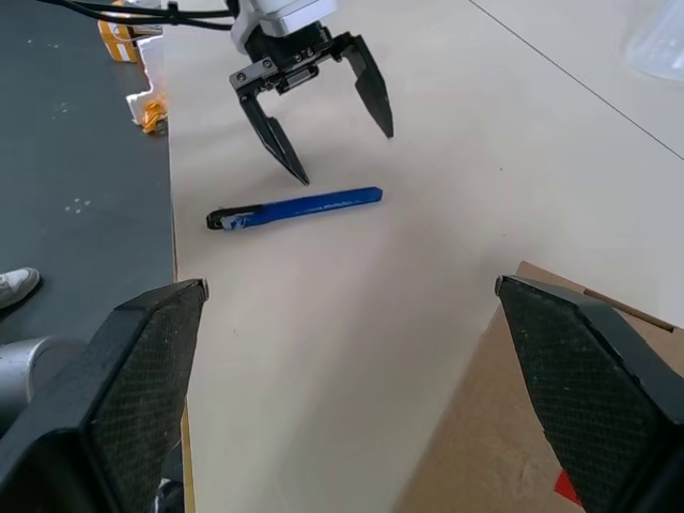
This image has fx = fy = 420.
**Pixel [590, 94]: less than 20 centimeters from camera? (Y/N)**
N

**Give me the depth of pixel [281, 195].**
Somewhere near 30.0 centimeters.

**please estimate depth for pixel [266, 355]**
Estimated at 22.1 centimeters.

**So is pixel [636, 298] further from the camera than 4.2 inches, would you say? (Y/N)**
Y

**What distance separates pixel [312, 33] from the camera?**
Somewhere near 26.0 centimeters.

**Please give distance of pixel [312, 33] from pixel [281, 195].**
Approximately 10.5 centimeters.

